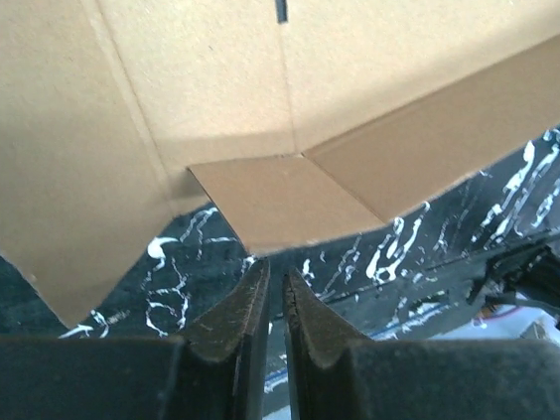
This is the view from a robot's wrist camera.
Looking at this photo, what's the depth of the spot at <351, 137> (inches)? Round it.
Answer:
Roughly 7 in from the viewpoint.
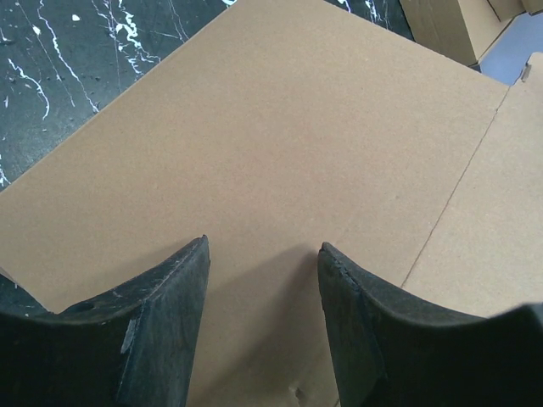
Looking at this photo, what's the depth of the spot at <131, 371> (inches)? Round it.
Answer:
Roughly 3 in from the viewpoint.
